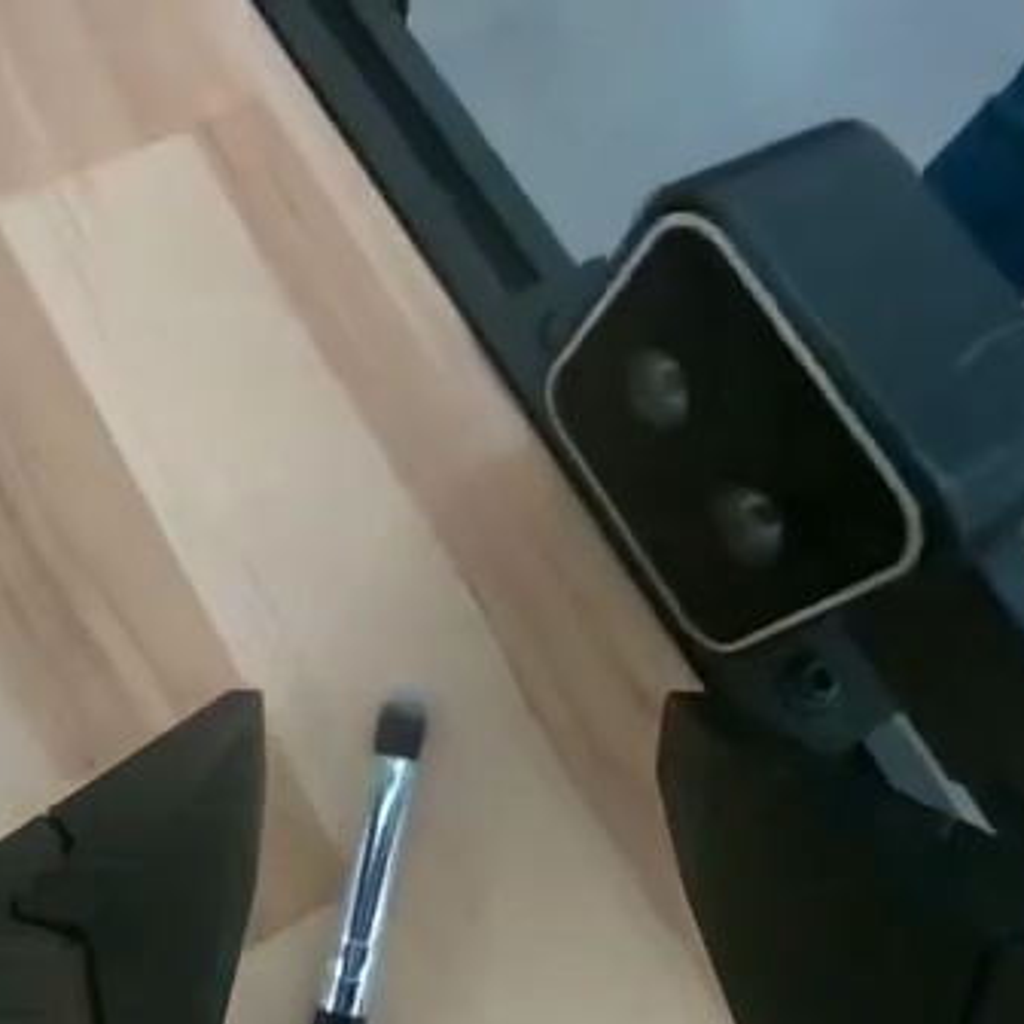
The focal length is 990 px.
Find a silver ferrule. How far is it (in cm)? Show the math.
Pixel: (370, 885)
Endpoints: (342, 1012), (397, 759)
Apparent span = √((397 − 342)² + (1012 − 759)²) = 259 px
Physical span ≈ 3.1 cm
Distance = focal length × physical span / apparent span = 990 × 3.1 / 259 = 11.8 cm
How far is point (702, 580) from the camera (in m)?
0.12
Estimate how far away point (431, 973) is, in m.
0.12
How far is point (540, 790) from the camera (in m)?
0.13
